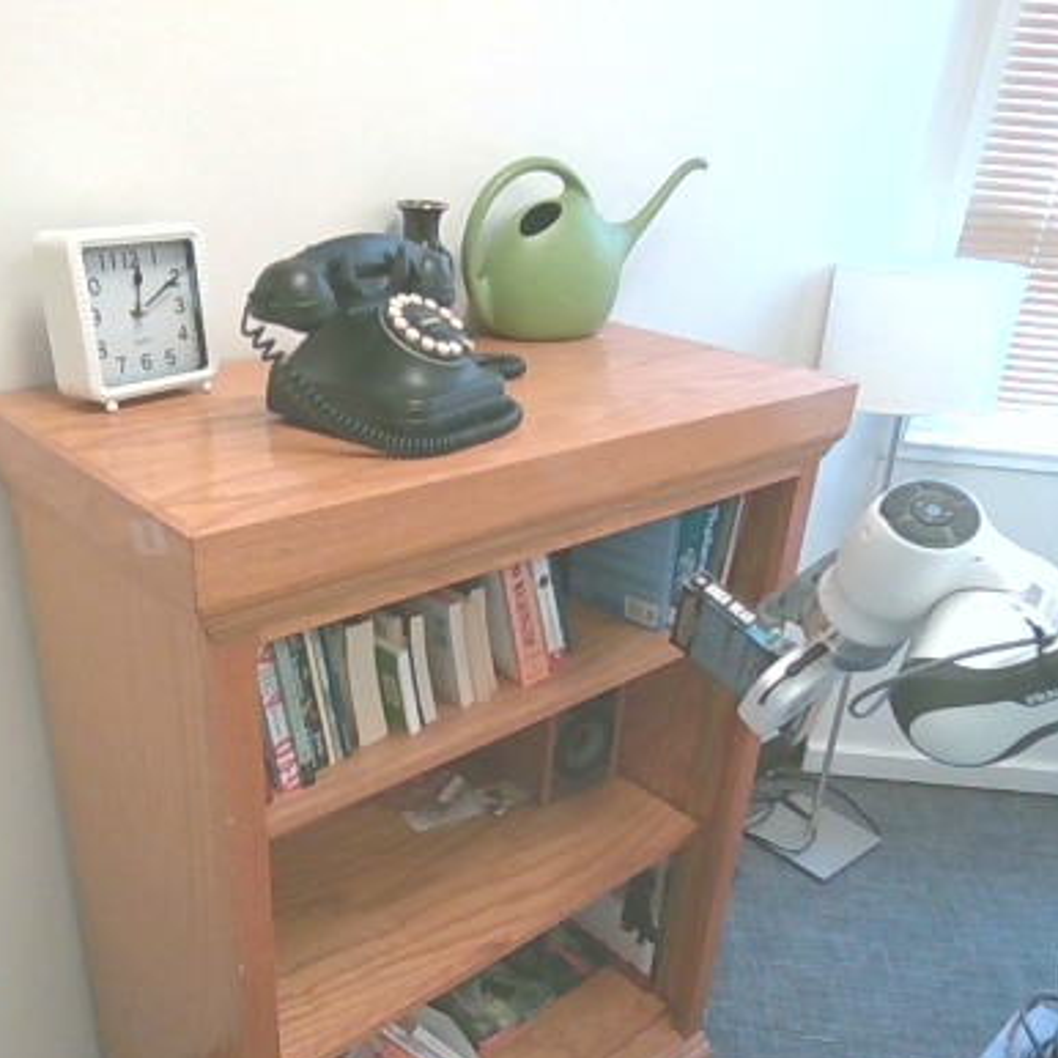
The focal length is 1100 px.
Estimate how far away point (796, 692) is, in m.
0.934
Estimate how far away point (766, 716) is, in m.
0.959
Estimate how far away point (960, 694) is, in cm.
77.5
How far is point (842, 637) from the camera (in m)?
0.903
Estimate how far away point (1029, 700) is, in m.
0.745
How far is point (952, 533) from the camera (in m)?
0.797
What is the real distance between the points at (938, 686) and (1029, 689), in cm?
6.1
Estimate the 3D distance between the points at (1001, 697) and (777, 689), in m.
0.203
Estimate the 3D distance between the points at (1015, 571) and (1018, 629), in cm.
4.6
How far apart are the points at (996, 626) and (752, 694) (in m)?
0.216
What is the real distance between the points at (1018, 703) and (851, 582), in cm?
15.8
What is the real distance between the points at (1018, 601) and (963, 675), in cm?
8.4
